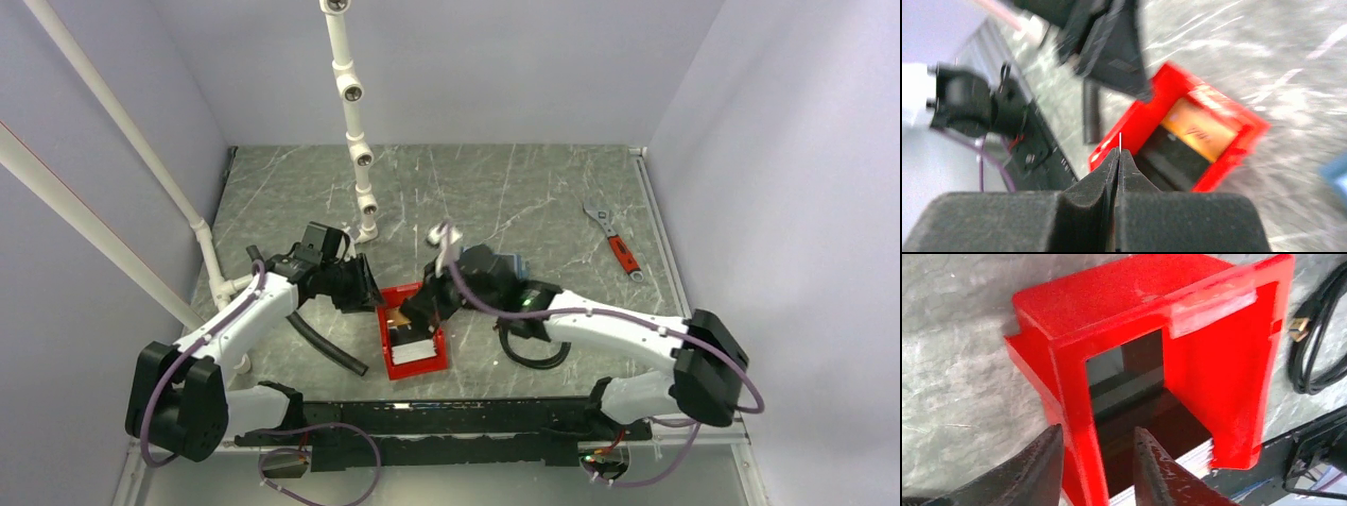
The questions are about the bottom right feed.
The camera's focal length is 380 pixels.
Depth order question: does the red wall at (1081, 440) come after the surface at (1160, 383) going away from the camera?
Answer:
No.
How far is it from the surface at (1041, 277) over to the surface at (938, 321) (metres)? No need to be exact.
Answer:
I get 0.05 m.
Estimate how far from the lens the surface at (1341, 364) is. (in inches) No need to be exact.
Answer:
Roughly 17 in.
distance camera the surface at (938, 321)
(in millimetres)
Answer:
Maybe 175 mm.
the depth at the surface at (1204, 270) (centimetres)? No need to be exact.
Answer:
That's 18 cm.
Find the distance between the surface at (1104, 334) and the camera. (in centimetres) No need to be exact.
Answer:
Roughly 13 cm from the viewpoint.
